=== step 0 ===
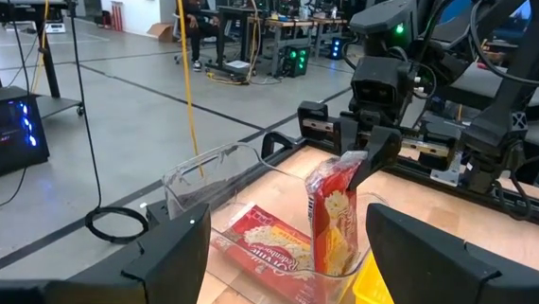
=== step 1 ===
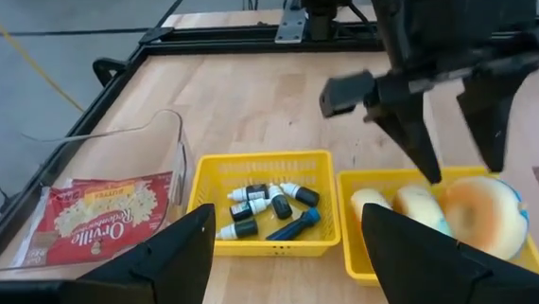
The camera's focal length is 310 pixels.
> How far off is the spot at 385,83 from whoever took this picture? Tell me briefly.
About 22.5 centimetres.
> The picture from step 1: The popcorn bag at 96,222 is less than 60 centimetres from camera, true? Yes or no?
Yes.
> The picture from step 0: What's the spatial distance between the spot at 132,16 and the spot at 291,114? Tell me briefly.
Somewhere around 482.8 centimetres.
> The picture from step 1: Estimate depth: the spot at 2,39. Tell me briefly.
It's about 299.6 centimetres away.
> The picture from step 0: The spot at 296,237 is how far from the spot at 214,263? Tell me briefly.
They're about 11.4 centimetres apart.
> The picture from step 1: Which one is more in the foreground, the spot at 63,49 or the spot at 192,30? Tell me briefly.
The spot at 192,30 is in front.
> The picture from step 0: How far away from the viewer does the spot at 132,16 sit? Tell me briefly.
636.9 centimetres from the camera.
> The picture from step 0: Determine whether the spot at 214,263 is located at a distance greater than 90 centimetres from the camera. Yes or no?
No.
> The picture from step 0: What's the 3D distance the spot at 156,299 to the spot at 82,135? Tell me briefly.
Around 298.8 centimetres.
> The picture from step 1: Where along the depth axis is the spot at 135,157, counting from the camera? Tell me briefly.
About 45.8 centimetres from the camera.
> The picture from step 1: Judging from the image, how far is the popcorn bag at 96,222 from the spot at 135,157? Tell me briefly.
Estimated: 14.7 centimetres.
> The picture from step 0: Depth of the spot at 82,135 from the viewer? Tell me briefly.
Around 258.3 centimetres.
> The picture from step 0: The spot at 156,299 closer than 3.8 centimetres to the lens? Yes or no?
No.
